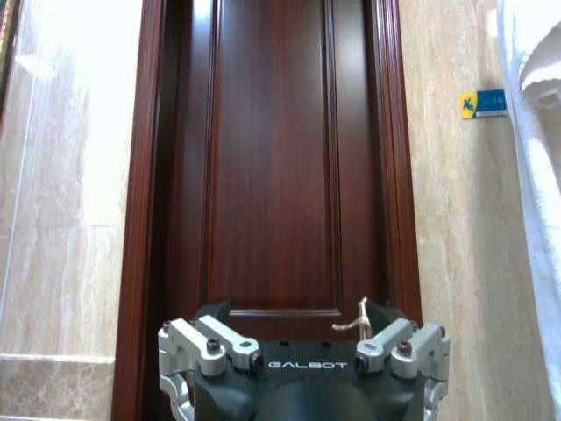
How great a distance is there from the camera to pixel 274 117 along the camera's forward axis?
3.137ft

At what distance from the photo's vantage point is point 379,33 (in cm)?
88.9

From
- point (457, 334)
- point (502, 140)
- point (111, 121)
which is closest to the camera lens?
point (457, 334)

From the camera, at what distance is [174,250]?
913mm

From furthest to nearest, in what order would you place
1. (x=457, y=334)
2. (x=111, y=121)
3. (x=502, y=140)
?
(x=111, y=121)
(x=502, y=140)
(x=457, y=334)

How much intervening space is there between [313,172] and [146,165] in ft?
1.687

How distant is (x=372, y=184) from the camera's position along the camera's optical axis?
2.890ft

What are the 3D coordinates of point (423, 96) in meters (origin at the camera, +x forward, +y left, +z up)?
(0.847, -0.418, 0.258)

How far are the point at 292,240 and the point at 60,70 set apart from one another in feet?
3.028

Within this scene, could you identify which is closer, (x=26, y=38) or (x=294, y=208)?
(x=294, y=208)

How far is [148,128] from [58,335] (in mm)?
524

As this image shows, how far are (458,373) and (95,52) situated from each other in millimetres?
1335

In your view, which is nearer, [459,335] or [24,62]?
[459,335]

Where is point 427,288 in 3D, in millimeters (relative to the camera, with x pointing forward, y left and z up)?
(746, -378, -151)

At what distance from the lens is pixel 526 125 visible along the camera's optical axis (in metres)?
0.547

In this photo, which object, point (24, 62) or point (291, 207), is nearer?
point (291, 207)

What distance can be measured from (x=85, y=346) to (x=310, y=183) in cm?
75.0

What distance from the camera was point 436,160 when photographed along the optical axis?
0.806 meters

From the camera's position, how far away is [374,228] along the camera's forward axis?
0.860m

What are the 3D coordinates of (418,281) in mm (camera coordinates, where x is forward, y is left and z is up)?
(736, -350, -135)

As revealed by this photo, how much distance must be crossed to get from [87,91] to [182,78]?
1.046 feet

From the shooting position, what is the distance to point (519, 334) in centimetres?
69.8

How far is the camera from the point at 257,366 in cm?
13.1
